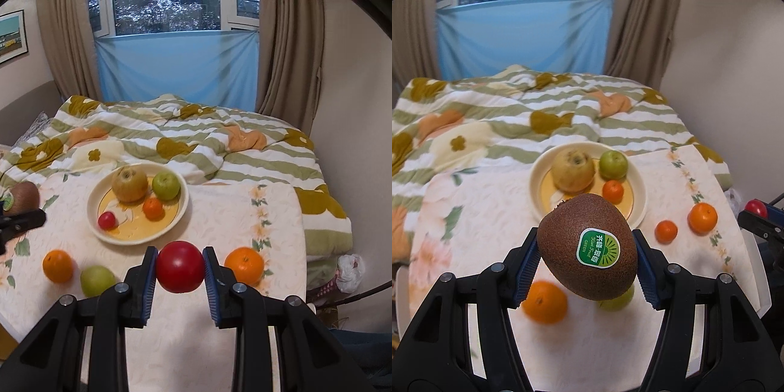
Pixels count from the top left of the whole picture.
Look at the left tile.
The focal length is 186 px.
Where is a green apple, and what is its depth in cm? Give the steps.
Location: (166, 185)
Endpoints: (166, 169), (166, 202)
Apparent size = 202 - 169 = 33 px
Actual size: about 6.0 cm
Distance from the camera = focal length * actual size / apparent size = 186 * 6.0 / 33 = 33.8 cm
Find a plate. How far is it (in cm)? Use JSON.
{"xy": [94, 199], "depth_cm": 35.1}
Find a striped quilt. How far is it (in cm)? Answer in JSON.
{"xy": [209, 145], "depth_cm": 72.4}
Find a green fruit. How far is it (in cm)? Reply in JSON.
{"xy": [97, 279], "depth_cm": 22.1}
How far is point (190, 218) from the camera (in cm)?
33.8
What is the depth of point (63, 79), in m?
1.111
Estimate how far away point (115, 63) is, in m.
1.159
